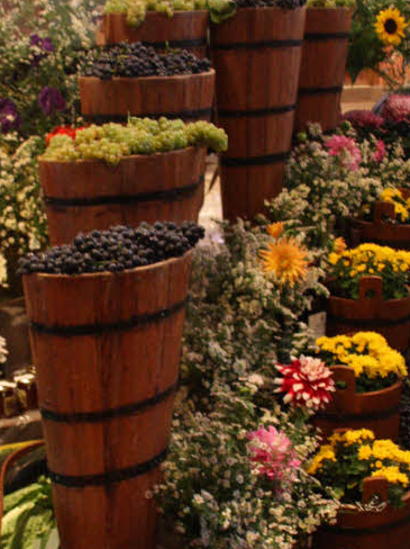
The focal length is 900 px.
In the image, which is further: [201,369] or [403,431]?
[403,431]

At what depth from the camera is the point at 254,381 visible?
2179 mm

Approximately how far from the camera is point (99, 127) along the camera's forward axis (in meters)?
1.99

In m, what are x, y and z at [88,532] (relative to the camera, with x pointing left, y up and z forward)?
(0.24, -0.53, 1.87)

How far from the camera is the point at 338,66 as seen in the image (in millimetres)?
3002

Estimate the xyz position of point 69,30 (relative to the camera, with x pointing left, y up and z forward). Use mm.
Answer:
(444, 796, 2877)

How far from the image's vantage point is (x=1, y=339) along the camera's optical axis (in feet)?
8.22

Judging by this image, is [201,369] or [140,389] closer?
[140,389]

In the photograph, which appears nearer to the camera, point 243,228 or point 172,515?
point 172,515

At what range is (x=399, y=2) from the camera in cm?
338

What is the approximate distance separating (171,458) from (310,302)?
81 centimetres

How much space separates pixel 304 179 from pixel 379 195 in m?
0.29

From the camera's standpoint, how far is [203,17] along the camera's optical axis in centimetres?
242

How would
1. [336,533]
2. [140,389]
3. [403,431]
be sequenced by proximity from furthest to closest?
1. [403,431]
2. [336,533]
3. [140,389]

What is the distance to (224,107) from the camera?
2.65 m

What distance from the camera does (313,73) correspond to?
9.76 feet

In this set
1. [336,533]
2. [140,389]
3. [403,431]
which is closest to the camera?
[140,389]

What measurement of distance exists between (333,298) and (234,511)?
95 centimetres

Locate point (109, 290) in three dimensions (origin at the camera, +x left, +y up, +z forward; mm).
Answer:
(177, -30, 1660)

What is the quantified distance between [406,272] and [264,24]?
88 cm

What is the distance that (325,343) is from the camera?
2526 millimetres

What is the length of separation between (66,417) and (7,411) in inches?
28.8

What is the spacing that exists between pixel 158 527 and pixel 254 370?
455 mm
